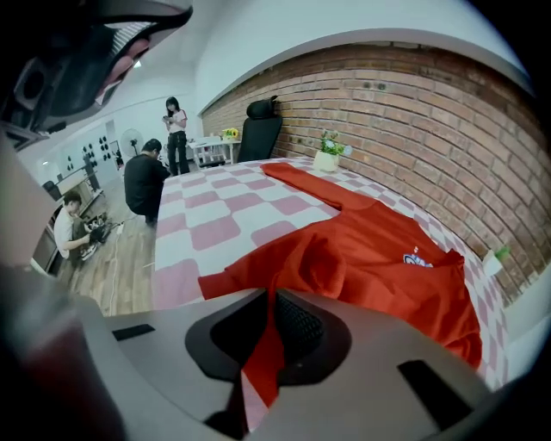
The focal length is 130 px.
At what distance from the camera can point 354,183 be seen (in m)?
0.445

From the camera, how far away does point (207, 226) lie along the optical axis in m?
0.222

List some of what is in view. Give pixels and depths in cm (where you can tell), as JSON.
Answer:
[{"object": "potted plant", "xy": [325, 154], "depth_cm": 49.5}, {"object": "brick wall", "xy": [413, 113]}]

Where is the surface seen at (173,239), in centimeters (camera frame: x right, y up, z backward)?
(-16.6, -2.5, -18.9)

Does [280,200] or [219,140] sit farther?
[219,140]

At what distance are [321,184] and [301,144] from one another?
585mm

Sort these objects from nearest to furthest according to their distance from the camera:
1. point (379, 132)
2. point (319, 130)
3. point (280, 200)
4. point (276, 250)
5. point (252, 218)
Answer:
point (276, 250) → point (252, 218) → point (280, 200) → point (379, 132) → point (319, 130)

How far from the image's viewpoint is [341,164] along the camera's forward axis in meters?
0.620

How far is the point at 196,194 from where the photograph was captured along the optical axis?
1.033ft

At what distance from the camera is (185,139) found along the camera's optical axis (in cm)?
186.7

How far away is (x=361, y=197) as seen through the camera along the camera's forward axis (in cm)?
32.1

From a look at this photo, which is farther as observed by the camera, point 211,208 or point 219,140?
point 219,140

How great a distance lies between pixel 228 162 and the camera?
1.536 m

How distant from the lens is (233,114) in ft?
4.472

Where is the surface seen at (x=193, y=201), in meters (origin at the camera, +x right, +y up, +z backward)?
(-0.190, 0.058, -0.286)

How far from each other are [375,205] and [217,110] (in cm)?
272.4

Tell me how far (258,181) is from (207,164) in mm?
919

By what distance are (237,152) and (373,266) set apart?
1.770 metres
